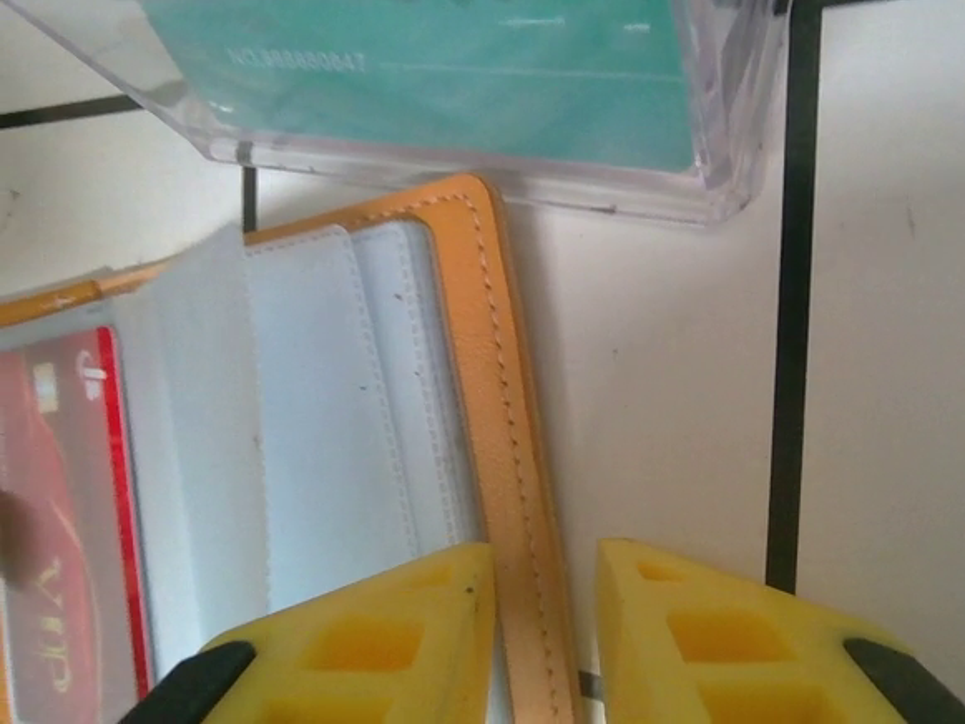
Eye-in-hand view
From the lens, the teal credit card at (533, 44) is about 7.0 cm away.
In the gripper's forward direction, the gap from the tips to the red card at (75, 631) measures 2.9 cm.
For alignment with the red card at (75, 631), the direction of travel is left.
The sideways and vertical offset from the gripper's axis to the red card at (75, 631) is 10.1 cm left and 4.8 cm down.
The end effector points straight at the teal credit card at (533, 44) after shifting 0.2 cm left and 6.9 cm up.
